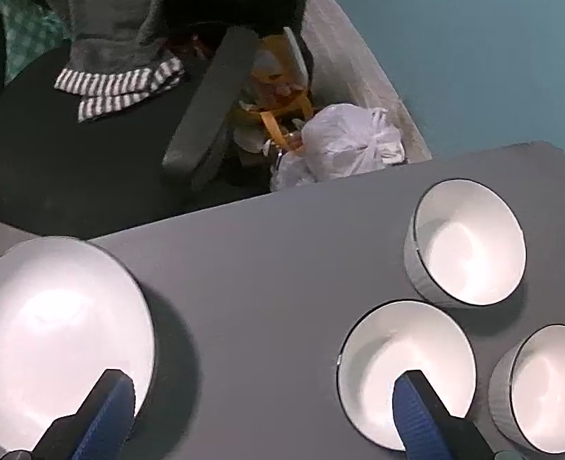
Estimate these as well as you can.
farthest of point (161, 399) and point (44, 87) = point (44, 87)
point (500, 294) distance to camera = 317 mm
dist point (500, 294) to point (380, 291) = 105 mm
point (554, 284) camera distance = 376 mm
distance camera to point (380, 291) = 358 mm
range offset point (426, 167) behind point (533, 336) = 115 mm
